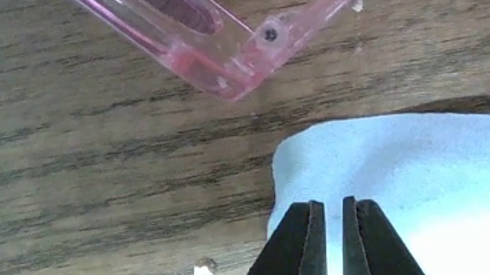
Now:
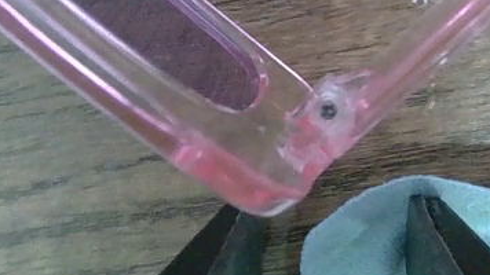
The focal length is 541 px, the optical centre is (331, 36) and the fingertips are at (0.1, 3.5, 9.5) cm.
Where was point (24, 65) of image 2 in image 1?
[8, 26]
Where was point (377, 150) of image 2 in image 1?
[315, 90]
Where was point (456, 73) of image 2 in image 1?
[378, 24]
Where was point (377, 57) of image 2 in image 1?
[309, 3]
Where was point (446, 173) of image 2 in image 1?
[372, 108]
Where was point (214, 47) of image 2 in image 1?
[178, 0]
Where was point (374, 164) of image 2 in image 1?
[312, 102]
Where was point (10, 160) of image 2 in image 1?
out of view
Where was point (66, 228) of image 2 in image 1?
[48, 169]
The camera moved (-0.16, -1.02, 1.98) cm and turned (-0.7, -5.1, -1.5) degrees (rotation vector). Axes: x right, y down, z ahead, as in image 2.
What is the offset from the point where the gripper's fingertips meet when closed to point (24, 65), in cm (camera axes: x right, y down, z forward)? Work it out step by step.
Same point in image 1: (8, 26)
Lens distortion: small
Corrected for the turn = (8, 26) rotated by (0.7, 5.1, 1.5) degrees = (71, 13)
Shift in y = 13 - 65 = -52 px
Pixels from centre = 13 - 36 = -23 px
Depth = (focal length * move down - pixels from centre * move ahead) / shift = (541 * (-1.02) - (-23) * 1.98) / (-52) = (-551.82 - (-45.54)) / (-52) = -506.28 / (-52) = 9.7 cm
Right of the camera = (x - centre x) * depth / focal length = (24 - 331) * 9.7 / 541 = -5.5 cm
Down from the camera = (y - centre y) * depth / focal length = (65 - 36) * 9.7 / 541 = 0.5 cm
From the fingertips = (right, down, depth) - fingertips = (-5.5, 0.5, 9.7) - (0.1, 3.5, 9.5) = (-5.6, -3.0, 0.2) cm
Between the fingers? no
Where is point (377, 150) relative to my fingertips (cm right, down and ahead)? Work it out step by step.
Same point in image 1: (315, 90)
Lens distortion: small
Corrected for the turn = (315, 90) rotated by (0.7, 5.1, 1.5) degrees = (362, 84)
Shift in y = 84 - 150 = -66 px
Pixels from centre = 84 - 36 = 48 px
Depth = (focal length * move down - pixels from centre * move ahead) / shift = (541 * (-1.02) - 48 * 1.98) / (-66) = (-551.82 - 95.04) / (-66) = -646.86 / (-66) = 9.8 cm
Right of the camera = (x - centre x) * depth / focal length = (377 - 331) * 9.8 / 541 = 0.8 cm
Down from the camera = (y - centre y) * depth / focal length = (150 - 36) * 9.8 / 541 = 2.1 cm
From the fingertips = (right, down, depth) - fingertips = (0.8, 2.1, 9.8) - (0.1, 3.5, 9.5) = (0.7, -1.4, 0.3) cm
Between the fingers? maybe
